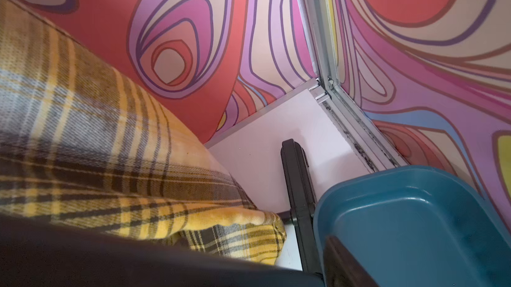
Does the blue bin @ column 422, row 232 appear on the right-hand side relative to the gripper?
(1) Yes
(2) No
1
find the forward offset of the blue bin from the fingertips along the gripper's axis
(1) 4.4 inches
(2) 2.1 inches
1
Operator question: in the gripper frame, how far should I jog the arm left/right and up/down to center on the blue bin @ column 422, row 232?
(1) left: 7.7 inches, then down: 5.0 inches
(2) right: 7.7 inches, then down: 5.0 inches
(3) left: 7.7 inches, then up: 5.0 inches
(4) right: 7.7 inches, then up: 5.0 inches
2
